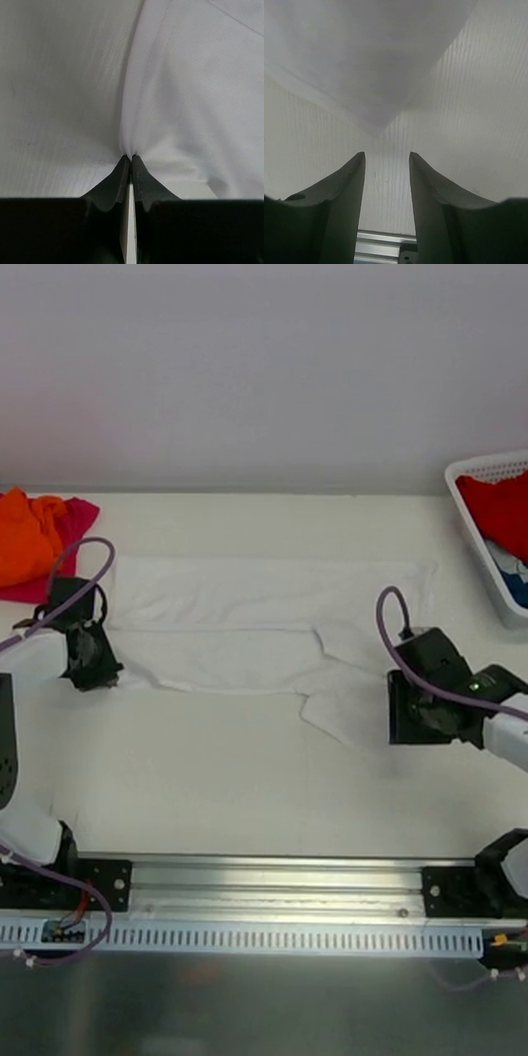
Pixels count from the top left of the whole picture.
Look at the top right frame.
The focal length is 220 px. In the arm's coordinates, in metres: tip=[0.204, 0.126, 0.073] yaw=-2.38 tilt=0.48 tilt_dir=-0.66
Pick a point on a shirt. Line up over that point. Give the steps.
Shirt: pixel (353, 60)
Where the gripper would land: (391, 127)
Error right in the image ≈ -0.033 m
Error up in the image ≈ 0.061 m
Image right, in the arm's axes = (cos(yaw), sin(yaw)) = (cos(-2.38), sin(-2.38)) = (-0.724, -0.690)
Image up, in the arm's axes = (-sin(yaw), cos(yaw)) = (0.690, -0.724)
Move = error right × image right + error up × image up = -0.033 × (-0.724, -0.690) + 0.061 × (0.690, -0.724) = (0.066, -0.021) m
Target = tip + move = (0.204, 0.126) + (0.066, -0.021) = (0.270, 0.105) m
Distance to move = √(0.066² + (-0.021)²) = 0.069 m
Lined up to begin with (within 0.02 m)? 0.069 ≥ 0.02, so no
